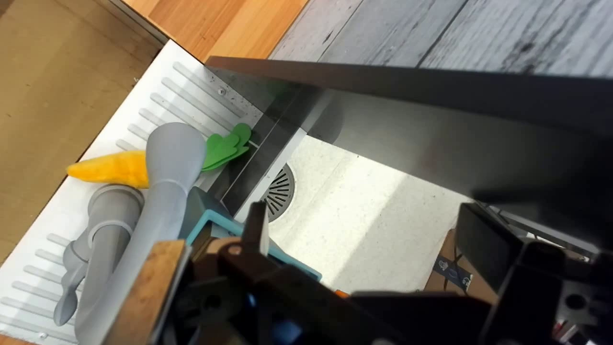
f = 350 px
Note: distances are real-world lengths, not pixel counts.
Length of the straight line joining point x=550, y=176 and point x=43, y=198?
490 millimetres
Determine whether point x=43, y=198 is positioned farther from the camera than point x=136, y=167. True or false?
true
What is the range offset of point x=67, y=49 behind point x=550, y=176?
293 millimetres
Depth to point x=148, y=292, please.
91 millimetres
